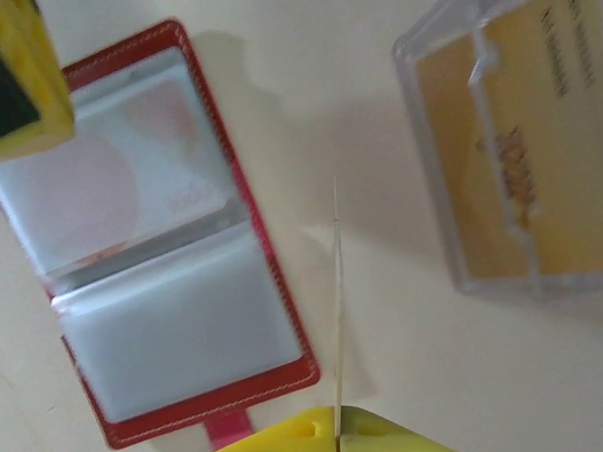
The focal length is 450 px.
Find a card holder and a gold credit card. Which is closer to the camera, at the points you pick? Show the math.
Card holder: at (136, 221), depth: about 17.9 cm
Gold credit card: at (566, 169), depth: about 13.7 cm
Compare the depths: 13.7 < 17.9
Closer to the camera: gold credit card
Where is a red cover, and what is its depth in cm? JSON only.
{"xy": [300, 373], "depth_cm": 19.3}
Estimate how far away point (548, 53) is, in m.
0.130
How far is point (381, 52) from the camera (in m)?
0.174
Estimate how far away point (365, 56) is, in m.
0.175
